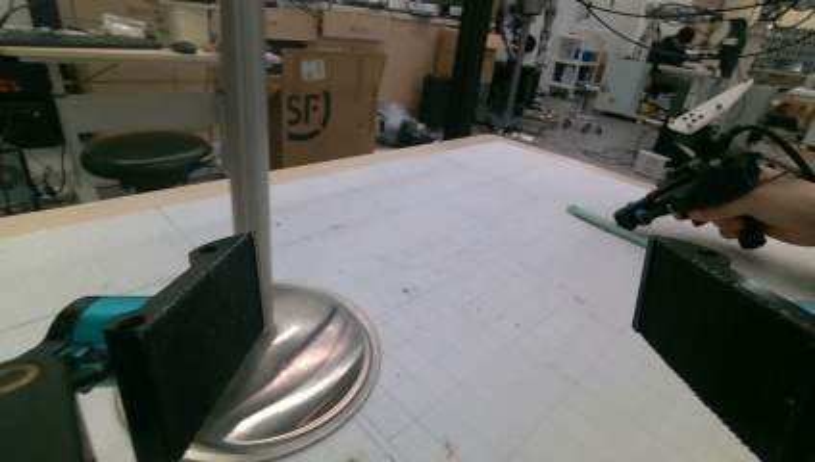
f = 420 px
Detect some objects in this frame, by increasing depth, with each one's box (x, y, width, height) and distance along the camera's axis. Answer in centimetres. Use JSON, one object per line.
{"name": "silver metal stand", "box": [185, 0, 196, 460], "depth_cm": 25.7}
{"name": "green stick", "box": [567, 206, 81, 40], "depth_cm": 51.7}
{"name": "black round stool", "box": [81, 131, 132, 61], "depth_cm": 107.4}
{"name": "black keyboard", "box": [0, 31, 161, 19], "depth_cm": 138.9}
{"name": "black computer mouse", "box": [171, 42, 27, 12], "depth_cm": 142.3}
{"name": "cardboard box", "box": [267, 50, 119, 119], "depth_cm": 181.5}
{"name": "silver metal stand", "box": [502, 15, 32, 112], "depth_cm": 354.9}
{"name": "cardboard box", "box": [523, 110, 38, 19], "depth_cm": 376.2}

